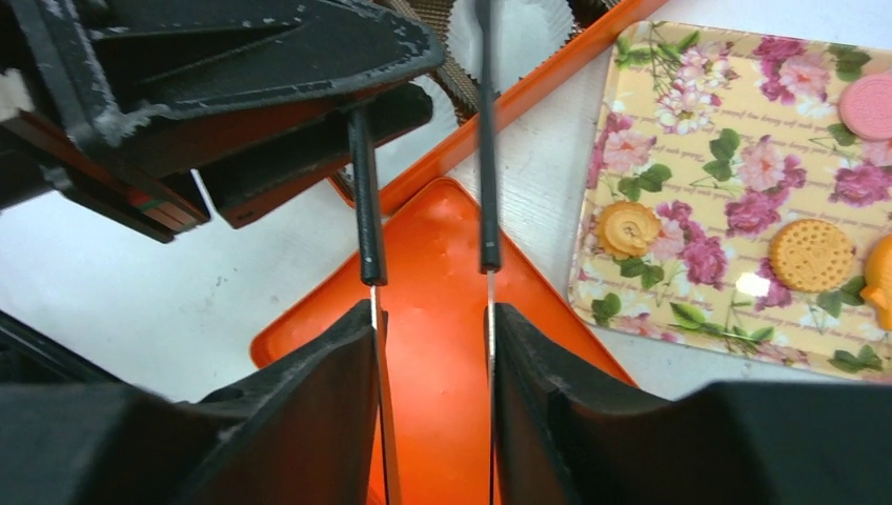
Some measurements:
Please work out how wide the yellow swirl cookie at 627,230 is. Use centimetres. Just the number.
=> 3.8
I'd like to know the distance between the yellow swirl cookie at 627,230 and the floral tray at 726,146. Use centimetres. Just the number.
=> 9.0
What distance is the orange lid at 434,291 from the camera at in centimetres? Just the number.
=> 33.7
